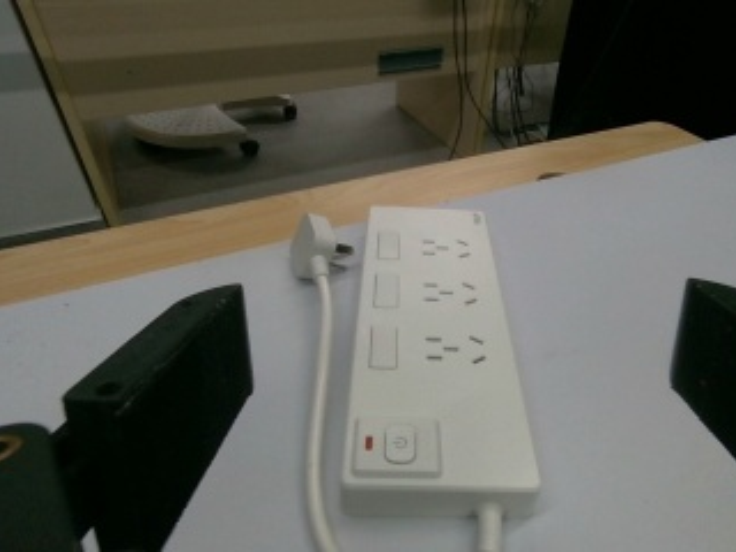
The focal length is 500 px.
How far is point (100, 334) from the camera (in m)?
0.291
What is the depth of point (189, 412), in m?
0.076
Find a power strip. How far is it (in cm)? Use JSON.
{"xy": [440, 461], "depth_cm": 21.6}
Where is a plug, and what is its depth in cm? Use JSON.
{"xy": [316, 247], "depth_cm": 31.9}
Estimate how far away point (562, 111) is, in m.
1.452
